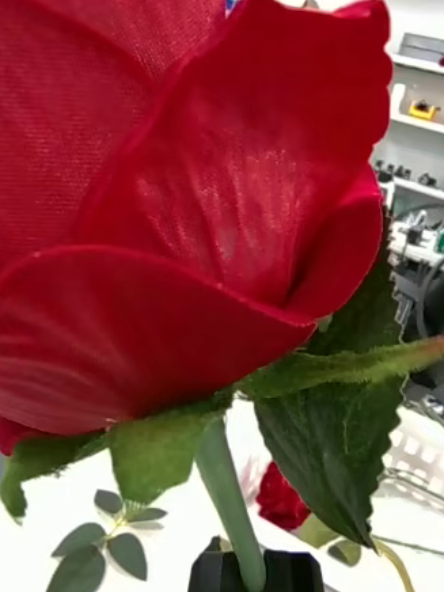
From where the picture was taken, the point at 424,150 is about 526.5 cm away.
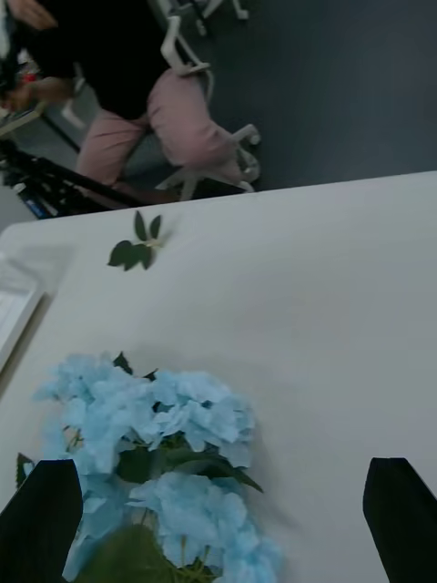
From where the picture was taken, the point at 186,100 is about 125.8 cm away.
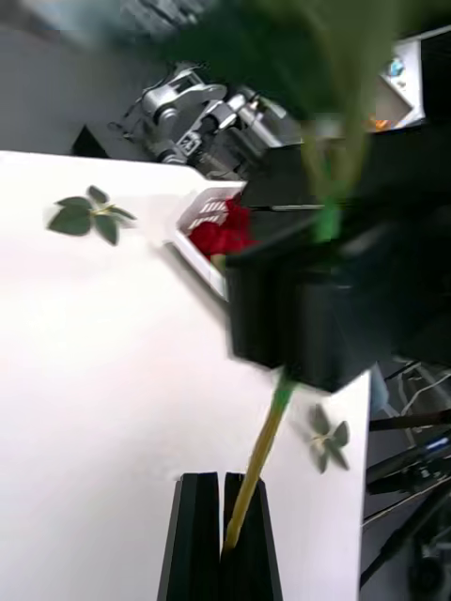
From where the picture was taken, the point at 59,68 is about 296.2 cm away.
